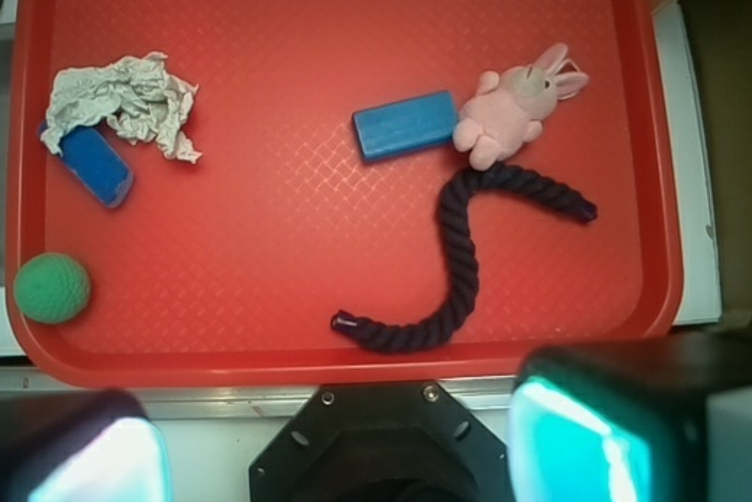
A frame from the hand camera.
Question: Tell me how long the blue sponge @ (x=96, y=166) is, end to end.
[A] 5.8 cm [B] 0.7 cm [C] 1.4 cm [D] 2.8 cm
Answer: A

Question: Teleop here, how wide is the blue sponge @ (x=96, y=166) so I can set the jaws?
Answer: 2.9 cm

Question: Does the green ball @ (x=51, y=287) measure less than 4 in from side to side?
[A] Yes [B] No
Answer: A

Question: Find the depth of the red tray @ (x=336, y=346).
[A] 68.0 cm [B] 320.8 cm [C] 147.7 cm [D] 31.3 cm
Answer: D

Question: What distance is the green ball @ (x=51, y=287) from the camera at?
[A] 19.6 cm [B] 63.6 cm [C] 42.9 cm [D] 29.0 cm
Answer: D

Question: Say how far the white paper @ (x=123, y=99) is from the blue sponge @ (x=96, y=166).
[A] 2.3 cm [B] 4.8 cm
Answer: B

